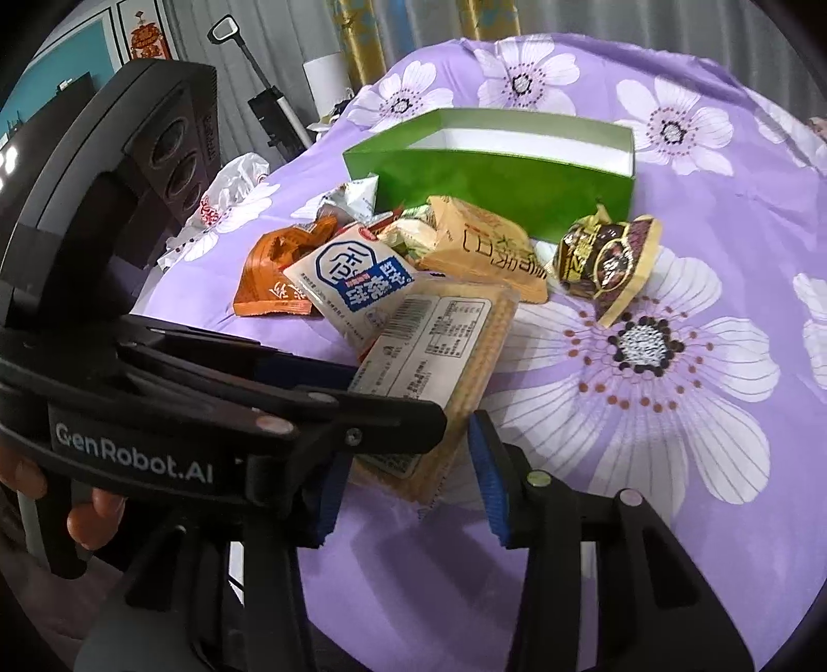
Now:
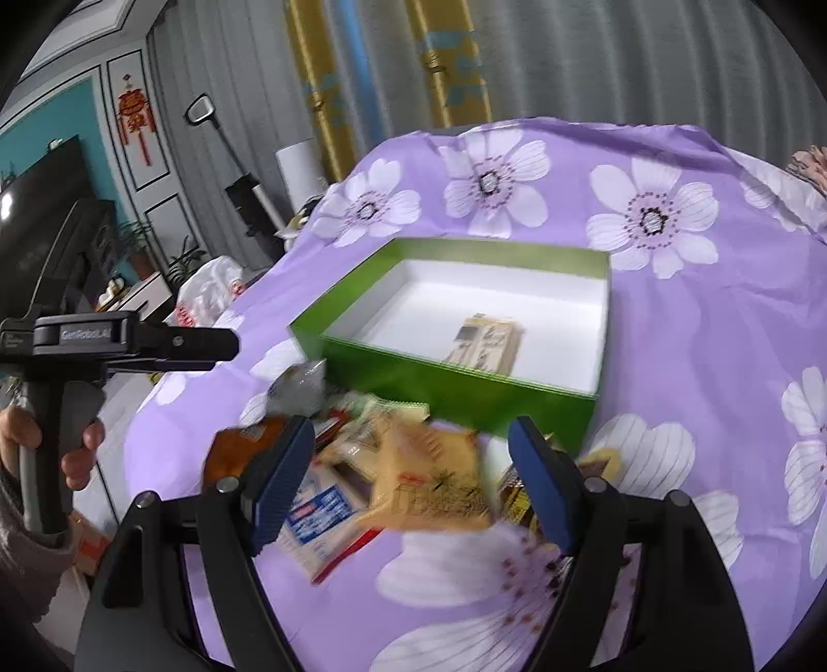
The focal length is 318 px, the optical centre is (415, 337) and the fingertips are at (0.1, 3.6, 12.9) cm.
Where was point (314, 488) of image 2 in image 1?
[370, 260]
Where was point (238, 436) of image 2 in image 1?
[288, 231]
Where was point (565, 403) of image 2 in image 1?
[607, 182]
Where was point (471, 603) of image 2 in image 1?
[541, 368]
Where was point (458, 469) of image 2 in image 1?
[515, 238]
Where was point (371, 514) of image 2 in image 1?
[440, 251]
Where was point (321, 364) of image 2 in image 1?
[374, 180]
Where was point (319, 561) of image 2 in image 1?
[371, 329]
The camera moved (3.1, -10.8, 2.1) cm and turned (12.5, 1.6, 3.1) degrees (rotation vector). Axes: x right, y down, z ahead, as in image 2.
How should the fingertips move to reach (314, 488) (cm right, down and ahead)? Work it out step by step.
Same point in image 1: (370, 260)
Lens distortion: too large to triangulate
Estimated depth ≈ 19.2 cm
Right of the camera ≈ -6.9 cm
Down from the camera ≈ 10.3 cm
Offset = (right, down, depth) − fingertips = (-6.9, 10.3, 19.2) − (0.1, 3.6, 12.9) = (-7.0, 6.7, 6.3) cm
Between the fingers? no
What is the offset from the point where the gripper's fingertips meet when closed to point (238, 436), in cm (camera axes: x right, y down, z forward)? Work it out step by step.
Same point in image 1: (288, 231)
Lens distortion: too large to triangulate
Estimated depth ≈ 21.6 cm
Right of the camera ≈ -14.1 cm
Down from the camera ≈ 7.9 cm
Offset = (right, down, depth) − fingertips = (-14.1, 7.9, 21.6) − (0.1, 3.6, 12.9) = (-14.2, 4.3, 8.7) cm
Between the fingers? no
